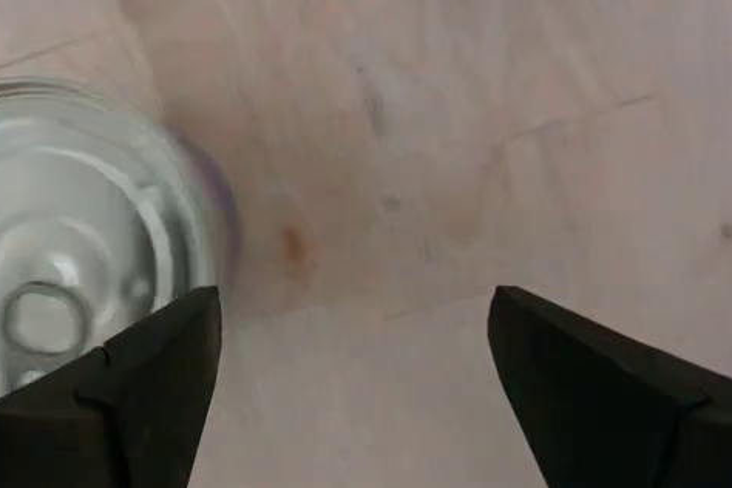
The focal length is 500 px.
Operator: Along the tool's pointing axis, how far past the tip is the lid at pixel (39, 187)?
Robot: About 4.6 cm along the axis.
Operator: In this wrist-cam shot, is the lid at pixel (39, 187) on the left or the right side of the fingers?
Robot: left
